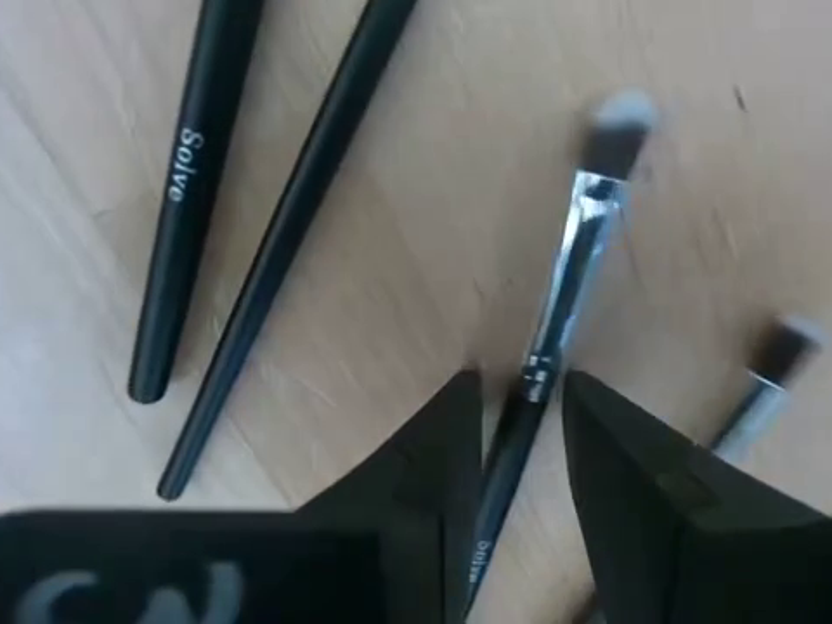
Q1. Which is horizontally closer to the right edge of the image, the silvery-ferruled brush near column 623, row 120 or the thin dark-handled makeup brush near column 219, row 54?
A1. the silvery-ferruled brush

Q2. If the arm is centered on the thin dark-handled makeup brush near column 219, row 54 and needs to be centered on the silvery-ferruled brush near column 623, row 120, does it move left or right in the camera view?
A2. right

